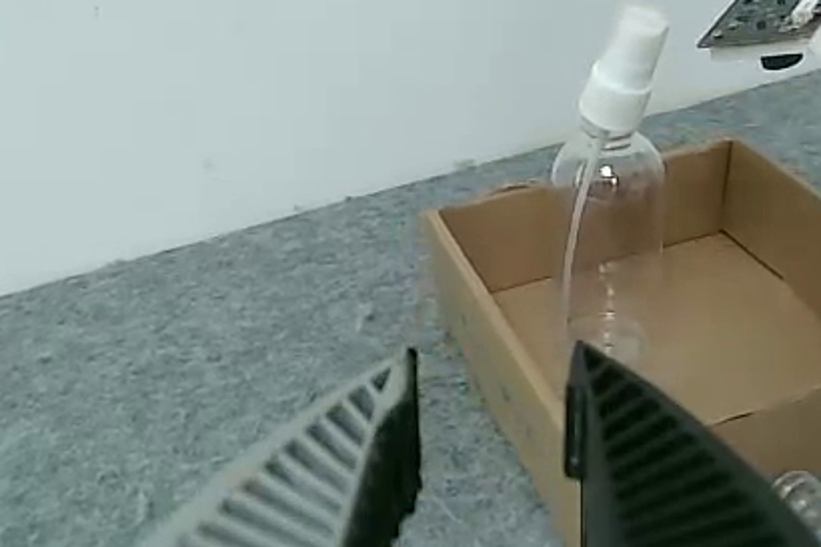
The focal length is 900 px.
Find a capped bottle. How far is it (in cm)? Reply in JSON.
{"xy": [609, 183], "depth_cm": 31.9}
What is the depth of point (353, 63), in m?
0.48
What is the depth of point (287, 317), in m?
0.42
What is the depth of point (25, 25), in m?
0.41
